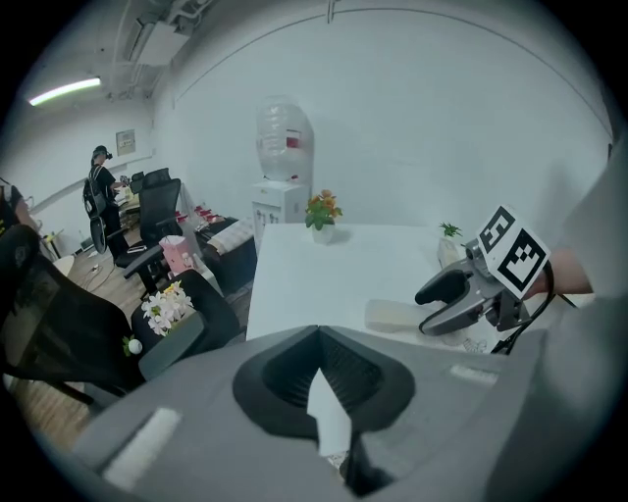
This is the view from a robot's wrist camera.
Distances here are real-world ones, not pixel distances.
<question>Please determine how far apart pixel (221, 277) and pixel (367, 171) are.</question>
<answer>127.1 centimetres</answer>
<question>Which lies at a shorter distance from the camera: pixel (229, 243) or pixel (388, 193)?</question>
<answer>pixel (388, 193)</answer>
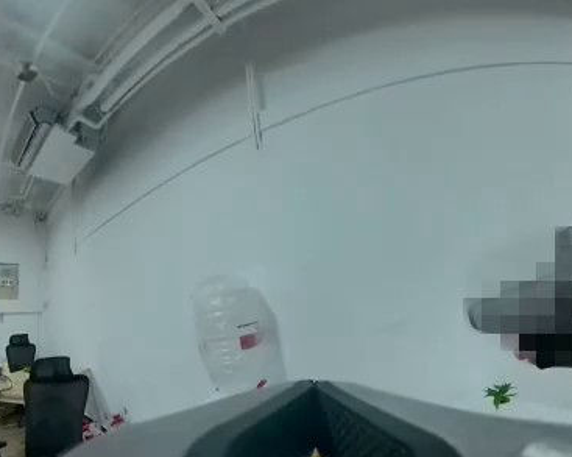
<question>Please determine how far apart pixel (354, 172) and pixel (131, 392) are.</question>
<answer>221.6 centimetres</answer>
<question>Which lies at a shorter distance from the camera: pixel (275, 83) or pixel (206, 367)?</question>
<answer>pixel (206, 367)</answer>
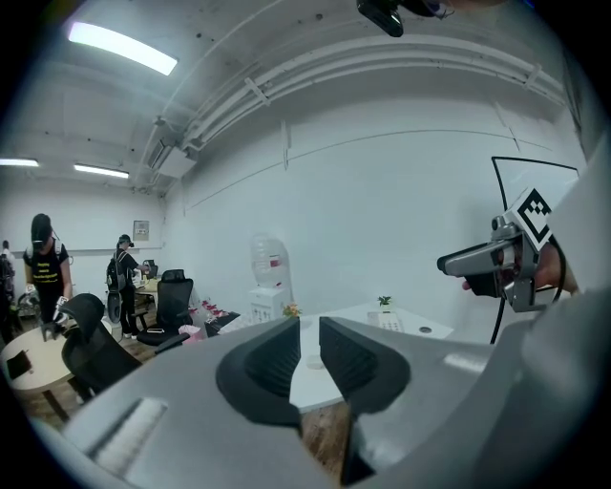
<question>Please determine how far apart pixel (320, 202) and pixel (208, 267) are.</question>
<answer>198.9 centimetres</answer>
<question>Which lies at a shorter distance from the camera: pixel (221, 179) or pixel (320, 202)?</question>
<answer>pixel (320, 202)</answer>
